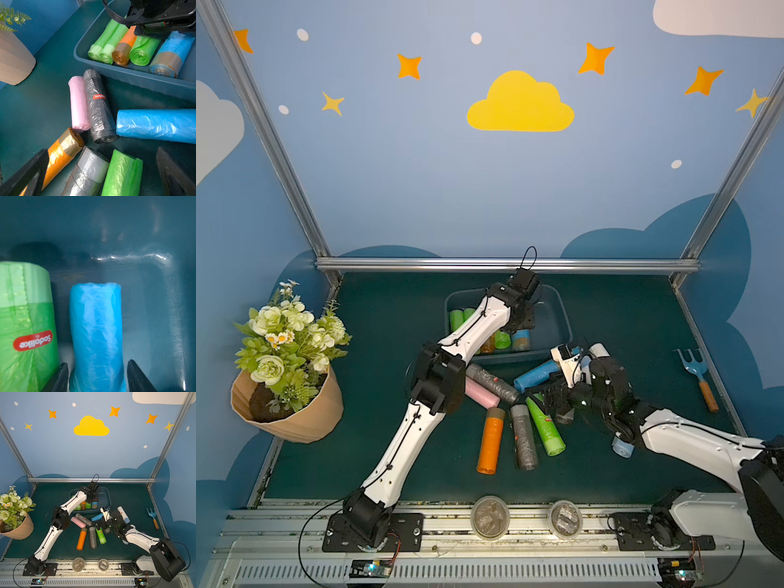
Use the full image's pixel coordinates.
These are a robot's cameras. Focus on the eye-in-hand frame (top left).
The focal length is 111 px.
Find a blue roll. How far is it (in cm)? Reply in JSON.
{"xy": [171, 51], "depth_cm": 19.7}
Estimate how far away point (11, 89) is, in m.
0.509
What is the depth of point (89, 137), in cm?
23.5
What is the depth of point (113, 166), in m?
0.158
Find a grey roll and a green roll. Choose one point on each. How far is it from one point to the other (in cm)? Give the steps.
Grey roll: at (89, 173), depth ≈ 16.4 cm
Green roll: at (123, 173), depth ≈ 14.8 cm
Gap across the image ≈ 4.8 cm
Depth gap = 16.4 - 14.8 = 1.6 cm
Total distance = √(gap across the image² + depth gap²) = √(4.8² + 1.6²) = 5.1 cm
